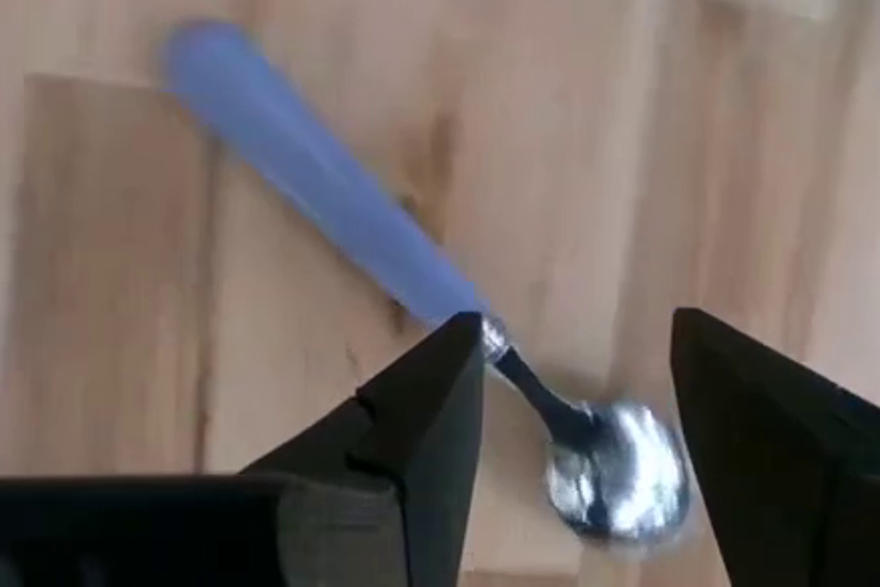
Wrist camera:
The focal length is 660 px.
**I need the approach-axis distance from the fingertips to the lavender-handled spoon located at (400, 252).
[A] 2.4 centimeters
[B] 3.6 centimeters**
B

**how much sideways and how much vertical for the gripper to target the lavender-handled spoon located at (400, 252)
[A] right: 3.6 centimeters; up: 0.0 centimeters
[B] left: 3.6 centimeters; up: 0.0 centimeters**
B

